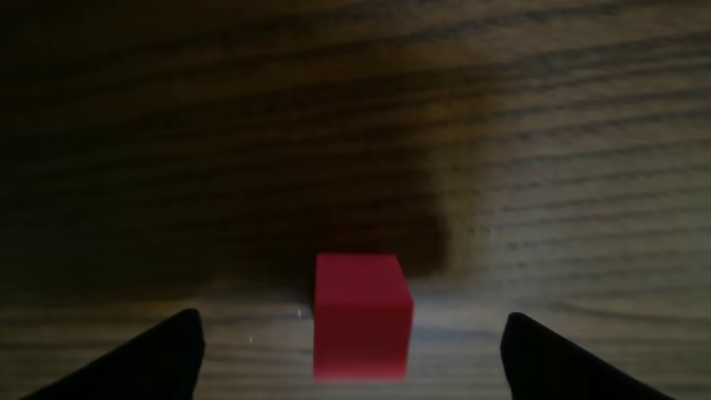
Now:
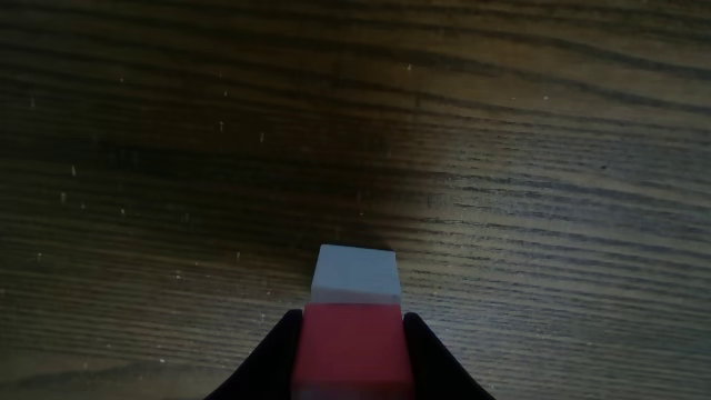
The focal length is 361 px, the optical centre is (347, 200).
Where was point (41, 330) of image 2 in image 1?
out of view
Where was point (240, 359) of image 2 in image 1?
on the gripper
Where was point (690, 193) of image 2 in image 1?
out of view
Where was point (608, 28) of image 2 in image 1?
out of view
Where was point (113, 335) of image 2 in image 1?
out of view
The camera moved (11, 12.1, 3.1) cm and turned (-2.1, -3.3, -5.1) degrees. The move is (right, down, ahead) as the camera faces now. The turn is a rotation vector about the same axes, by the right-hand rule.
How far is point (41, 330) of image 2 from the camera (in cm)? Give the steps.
In image 1: out of view, so can't triangulate
Depth ≈ 14.1 cm
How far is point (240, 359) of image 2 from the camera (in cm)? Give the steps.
In image 1: it moves with the camera, so can't triangulate
Depth ≈ 7.0 cm
